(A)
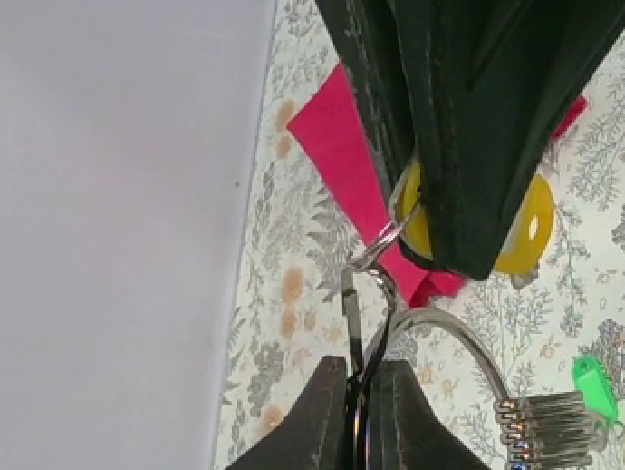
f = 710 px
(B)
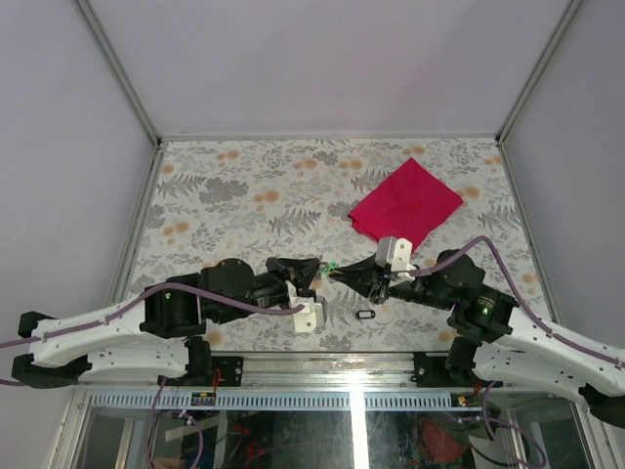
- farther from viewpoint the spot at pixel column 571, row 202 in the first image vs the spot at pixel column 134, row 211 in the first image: the spot at pixel column 134, row 211 in the first image
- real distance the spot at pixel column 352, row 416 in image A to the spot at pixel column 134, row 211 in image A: 73.7 centimetres
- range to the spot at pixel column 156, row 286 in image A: 81.8 centimetres
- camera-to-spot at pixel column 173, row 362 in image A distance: 81.8 centimetres
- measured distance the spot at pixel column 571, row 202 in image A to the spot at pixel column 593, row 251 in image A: 4.2 centimetres
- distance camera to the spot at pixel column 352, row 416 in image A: 10.9 centimetres
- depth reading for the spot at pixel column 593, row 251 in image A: 46.6 centimetres
